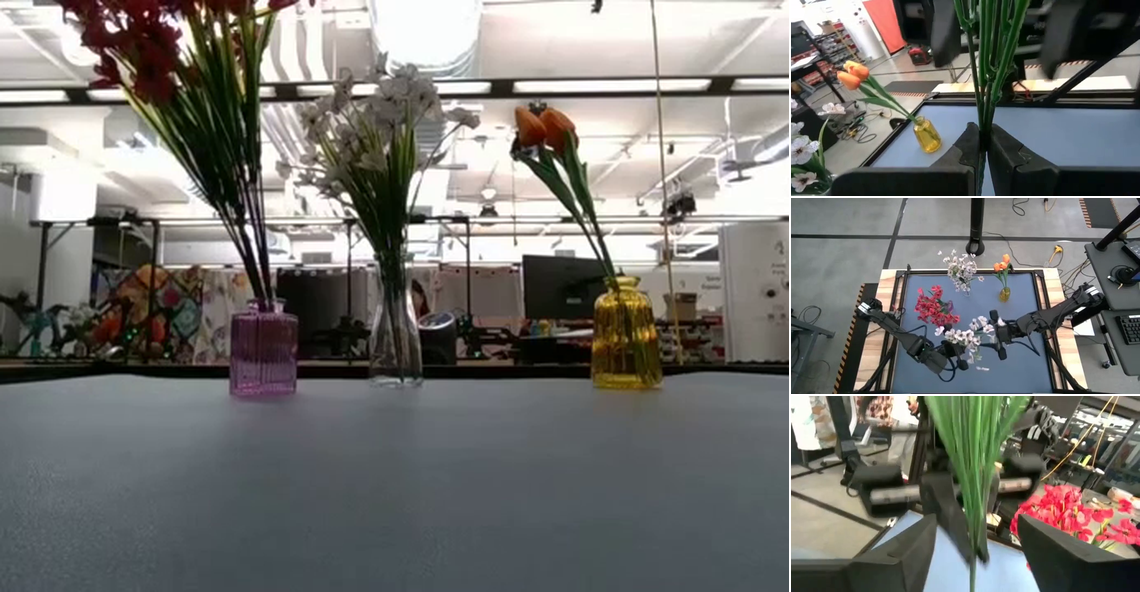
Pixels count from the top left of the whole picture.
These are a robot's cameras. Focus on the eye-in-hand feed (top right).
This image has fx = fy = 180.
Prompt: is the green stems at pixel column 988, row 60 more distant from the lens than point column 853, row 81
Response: nope

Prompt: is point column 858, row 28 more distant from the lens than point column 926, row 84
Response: yep

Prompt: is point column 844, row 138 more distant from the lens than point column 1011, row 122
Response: yep

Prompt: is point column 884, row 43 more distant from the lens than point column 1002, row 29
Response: yep

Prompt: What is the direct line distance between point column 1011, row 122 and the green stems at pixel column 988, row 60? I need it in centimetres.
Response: roughly 49 centimeters

